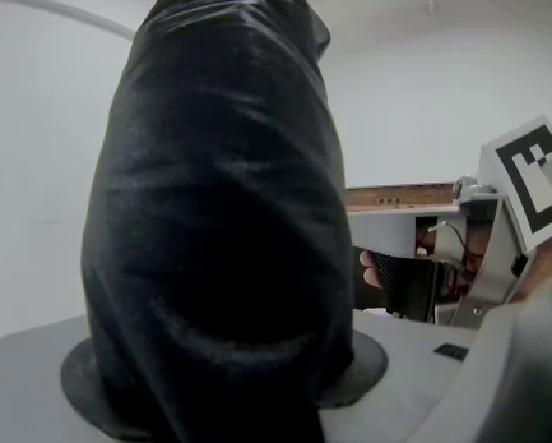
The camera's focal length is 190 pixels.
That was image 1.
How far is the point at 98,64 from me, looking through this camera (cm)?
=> 53.9 centimeters
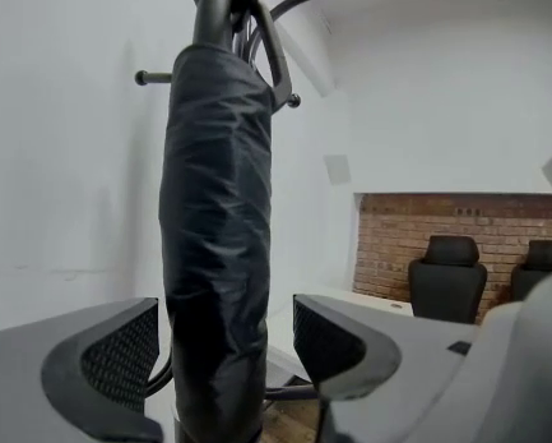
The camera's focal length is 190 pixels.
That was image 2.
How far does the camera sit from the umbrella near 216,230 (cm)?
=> 9.6 centimeters
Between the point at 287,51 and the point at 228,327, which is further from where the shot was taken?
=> The point at 287,51
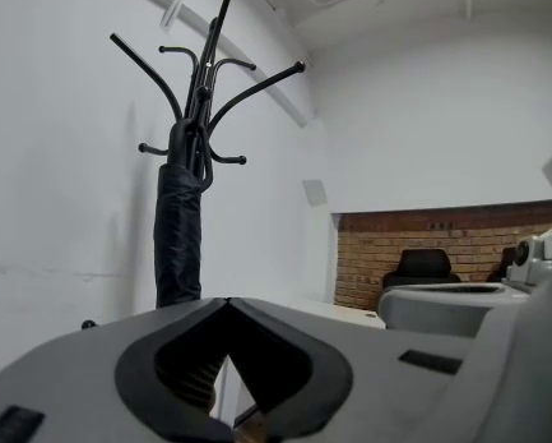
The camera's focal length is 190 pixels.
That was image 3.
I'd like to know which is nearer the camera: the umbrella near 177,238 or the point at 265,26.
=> The umbrella near 177,238
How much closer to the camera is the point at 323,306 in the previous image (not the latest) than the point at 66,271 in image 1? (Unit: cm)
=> 44.6 centimeters
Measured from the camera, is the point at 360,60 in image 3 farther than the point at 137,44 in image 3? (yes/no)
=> Yes
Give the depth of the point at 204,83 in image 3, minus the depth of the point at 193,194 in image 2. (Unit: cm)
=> 22.0 centimeters
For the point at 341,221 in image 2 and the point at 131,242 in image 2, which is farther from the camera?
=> The point at 341,221 in image 2
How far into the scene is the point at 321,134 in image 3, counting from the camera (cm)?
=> 156.7 centimeters
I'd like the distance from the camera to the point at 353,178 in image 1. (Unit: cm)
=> 171.1 centimeters
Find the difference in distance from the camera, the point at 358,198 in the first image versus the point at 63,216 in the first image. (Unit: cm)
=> 123.9 centimeters
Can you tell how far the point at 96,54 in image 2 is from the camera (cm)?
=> 20.4 centimeters
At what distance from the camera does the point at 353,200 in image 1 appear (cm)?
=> 179.4 centimeters
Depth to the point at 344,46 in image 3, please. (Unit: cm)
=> 162.8 centimeters
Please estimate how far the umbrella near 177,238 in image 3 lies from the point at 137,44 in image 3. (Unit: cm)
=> 77.9 centimeters
